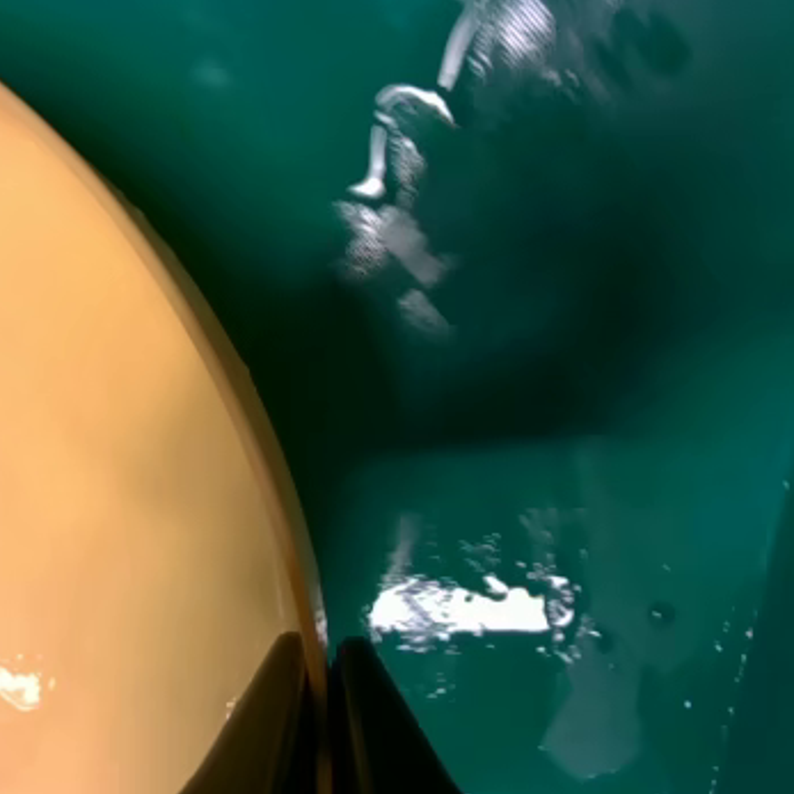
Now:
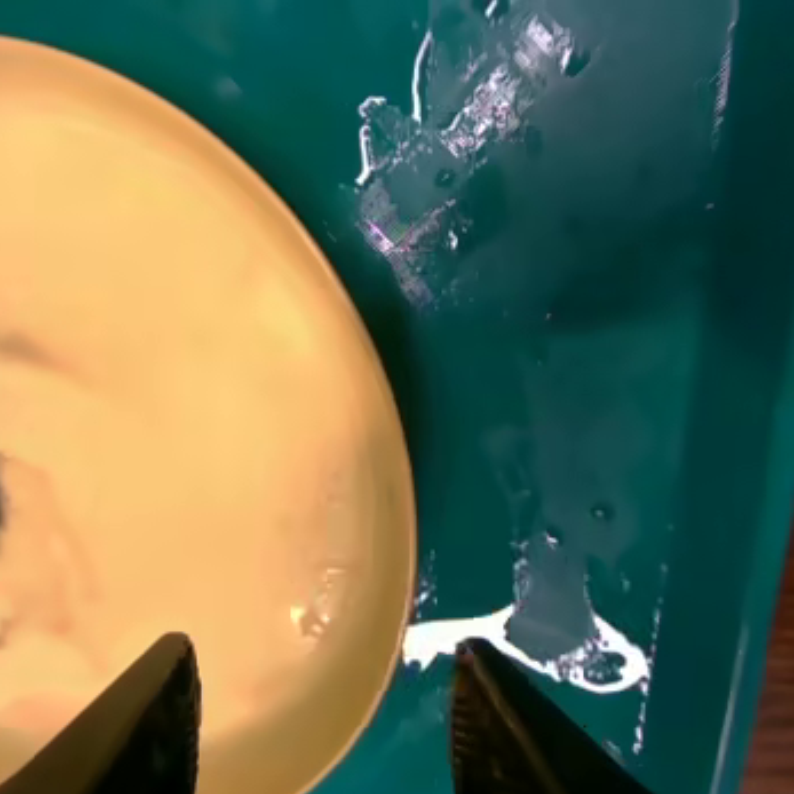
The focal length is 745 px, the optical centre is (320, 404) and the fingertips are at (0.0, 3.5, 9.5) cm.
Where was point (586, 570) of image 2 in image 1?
[639, 683]
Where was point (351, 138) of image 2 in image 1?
[360, 138]
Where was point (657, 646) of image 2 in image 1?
[720, 772]
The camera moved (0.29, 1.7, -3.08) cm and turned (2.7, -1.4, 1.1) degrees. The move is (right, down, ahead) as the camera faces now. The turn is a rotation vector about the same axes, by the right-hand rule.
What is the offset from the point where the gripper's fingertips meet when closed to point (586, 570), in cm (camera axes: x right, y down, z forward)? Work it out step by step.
In image 1: (639, 683)
Lens distortion: small
Corrected for the turn = (639, 683) rotated by (-2.7, 1.4, -1.1) degrees = (673, 721)
Parallax in y = 721 − 570 = 151 px
Pixels from centre = 721 − 404 = 317 px
Depth = (focal length × move down − pixels from centre × move ahead) / parallax = (745 × 1.7 − 317 × (-3.08)) / 151 = (1266.5 − (-976.36)) / 151 = 2242.86 / 151 = 14.9 cm
Right of the camera = (x − centre x) × depth / focal length = (586 − 320) × 14.9 / 745 = 5.3 cm
Down from the camera = (y − centre y) × depth / focal length = (570 − 404) × 14.9 / 745 = 3.3 cm
From the fingertips = (right, down, depth) − fingertips = (5.3, 3.3, 14.9) − (0.0, 3.5, 9.5) = (5.3, -0.2, 5.4) cm
Between the fingers? no
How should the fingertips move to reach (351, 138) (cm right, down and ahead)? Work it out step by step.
In image 1: (360, 138)
Lens distortion: small
Corrected for the turn = (360, 138) rotated by (-2.7, 1.4, -1.1) degrees = (373, 176)
Parallax in y = 176 − 138 = 38 px
Pixels from centre = 176 − 404 = -228 px
Depth = (focal length × move down − pixels from centre × move ahead) / parallax = (745 × 1.7 − (-228) × (-3.08)) / 38 = (1266.5 − 702.24) / 38 = 564.26 / 38 = 14.8 cm
Right of the camera = (x − centre x) × depth / focal length = (351 − 320) × 14.8 / 745 = 0.6 cm
Down from the camera = (y − centre y) × depth / focal length = (138 − 404) × 14.8 / 745 = -5.3 cm
From the fingertips = (right, down, depth) − fingertips = (0.6, -5.3, 14.8) − (0.0, 3.5, 9.5) = (0.6, -8.8, 5.3) cm
Between the fingers? no
